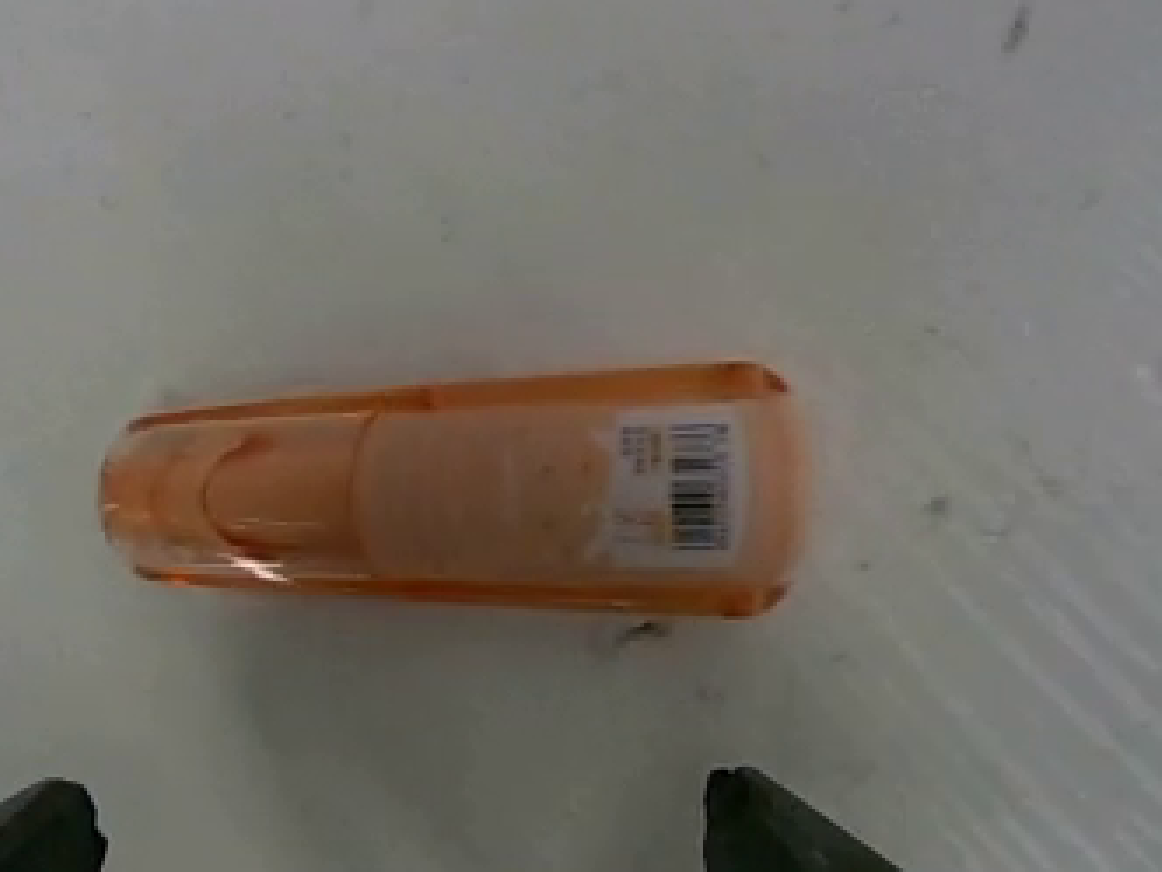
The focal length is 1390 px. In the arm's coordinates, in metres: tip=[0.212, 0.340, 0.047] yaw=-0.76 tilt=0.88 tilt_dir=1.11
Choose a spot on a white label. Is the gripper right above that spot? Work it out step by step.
White label: at (677, 457)
Where the gripper would land: (461, 777)
Offset right in the picture ≈ 0.029 m
Offset up in the picture ≈ 0.036 m
Picture right, in the arm's axes = (cos(yaw), sin(yaw)) = (cos(-0.76), sin(-0.76)) = (0.725, -0.689)
Picture up, in the arm's axes = (-sin(yaw), cos(yaw)) = (0.689, 0.725)
Move = offset right × picture right + offset up × picture up = 0.029 × (0.725, -0.689) + 0.036 × (0.689, 0.725) = (0.046, 0.006) m
New position = tip + move = (0.212, 0.340) + (0.046, 0.006) = (0.258, 0.346) m
Distance to move = √(0.046² + 0.006²) = 0.046 m
Lined up (within 0.02 m)? 0.046 ≥ 0.02, so no
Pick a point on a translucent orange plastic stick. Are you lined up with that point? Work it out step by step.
Translucent orange plastic stick: at (600, 492)
Where the gripper would land: (461, 777)
Offset right in the picture ≈ 0.021 m
Offset up in the picture ≈ 0.033 m
Picture right, in the arm's axes = (cos(yaw), sin(yaw)) = (cos(-0.76), sin(-0.76)) = (0.725, -0.689)
Picture up, in the arm's axes = (-sin(yaw), cos(yaw)) = (0.689, 0.725)
Move = offset right × picture right + offset up × picture up = 0.021 × (0.725, -0.689) + 0.033 × (0.689, 0.725) = (0.038, 0.009) m
New position = tip + move = (0.212, 0.340) + (0.038, 0.009) = (0.250, 0.349) m
Distance to move = √(0.038² + 0.009²) = 0.039 m
Lined up (within 0.02 m)? 0.039 ≥ 0.02, so no
